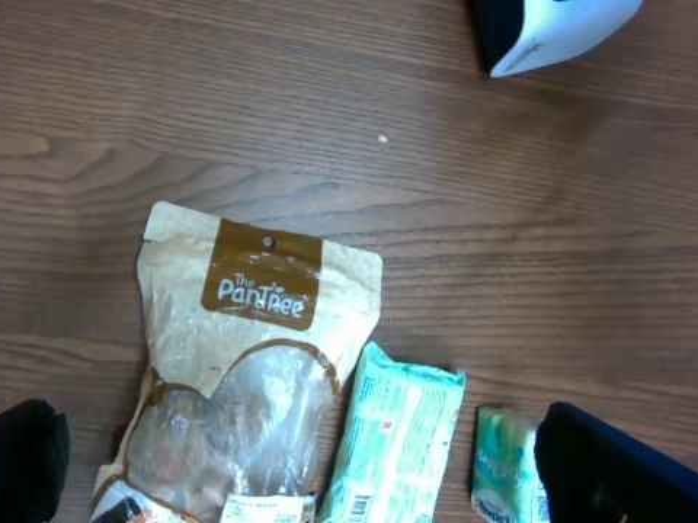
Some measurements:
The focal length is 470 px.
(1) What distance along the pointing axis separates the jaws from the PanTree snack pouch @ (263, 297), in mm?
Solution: 177
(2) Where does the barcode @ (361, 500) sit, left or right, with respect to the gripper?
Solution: right
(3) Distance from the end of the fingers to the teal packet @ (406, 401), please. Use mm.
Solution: 230
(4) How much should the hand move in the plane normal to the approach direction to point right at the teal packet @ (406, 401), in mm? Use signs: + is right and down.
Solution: 77, 142
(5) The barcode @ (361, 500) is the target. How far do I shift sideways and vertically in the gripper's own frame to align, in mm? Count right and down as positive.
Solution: 49, 199
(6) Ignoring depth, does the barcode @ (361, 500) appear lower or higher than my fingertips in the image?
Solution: lower
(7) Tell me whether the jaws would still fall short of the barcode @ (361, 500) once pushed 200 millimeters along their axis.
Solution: no
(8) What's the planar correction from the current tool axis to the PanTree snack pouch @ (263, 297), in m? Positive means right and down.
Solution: -0.014, 0.073
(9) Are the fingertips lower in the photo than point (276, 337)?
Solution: yes
